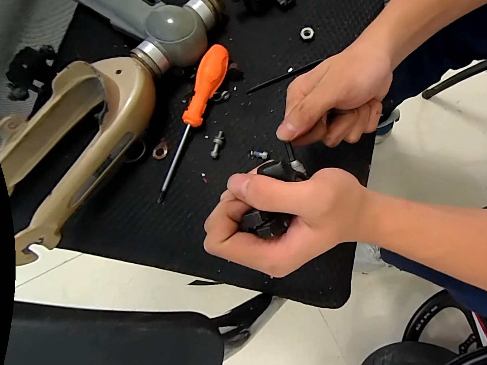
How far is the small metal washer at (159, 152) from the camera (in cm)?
32.9
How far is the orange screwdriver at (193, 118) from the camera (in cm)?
32.3
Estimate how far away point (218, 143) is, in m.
0.323
